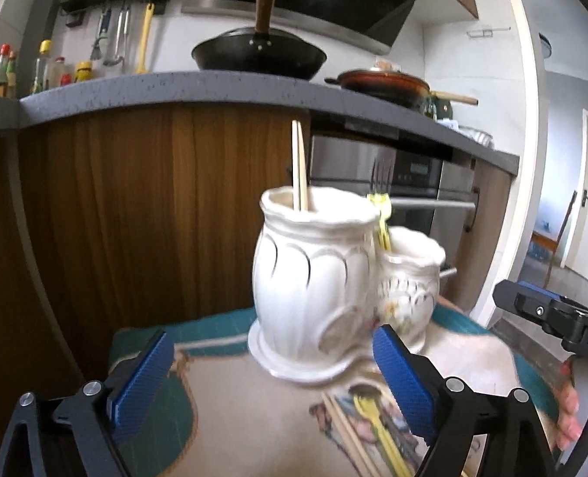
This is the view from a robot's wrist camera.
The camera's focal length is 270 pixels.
(1) I need to know: is the table at 257,449 nearer the camera than the spot at pixel 167,197 is? Yes or no?
Solution: Yes
(2) Tell me the distance from the viewpoint to the white double holder at 313,284. (Unit: cm) Number only.
Solution: 16.4
(3) I'd like the distance from the camera to the spot at pixel 174,426. (Unit: cm) Number only.
Solution: 14.9
(4) How far does the camera sit from the spot at pixel 355,178, in cm? Number only.
Solution: 49.2
(5) How far back from the lens is the spot at pixel 142,253, in cm? Number only.
Solution: 36.1
(6) Work out how far the spot at pixel 272,236 is from the camera's viewpoint. (Unit: cm) Number only.
Solution: 17.5
(7) Based on this photo, what's the distance between the table at 257,449 and the spot at pixel 72,95, in cm? Number only.
Solution: 42.9
